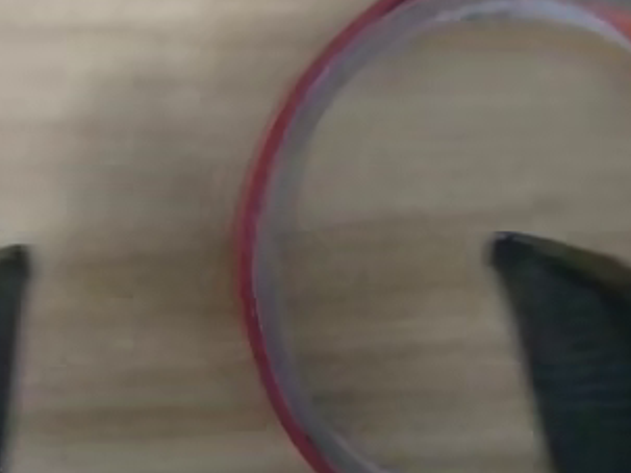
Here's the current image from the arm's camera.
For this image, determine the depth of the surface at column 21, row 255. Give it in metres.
I'd estimate 0.096 m.

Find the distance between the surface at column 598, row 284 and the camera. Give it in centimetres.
I'd estimate 8.8 cm.

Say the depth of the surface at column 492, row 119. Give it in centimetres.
Close to 14.5 cm.

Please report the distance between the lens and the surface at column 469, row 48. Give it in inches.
5.7 in or so.

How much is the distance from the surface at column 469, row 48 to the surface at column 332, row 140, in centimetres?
~2.9 cm

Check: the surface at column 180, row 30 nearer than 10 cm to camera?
No

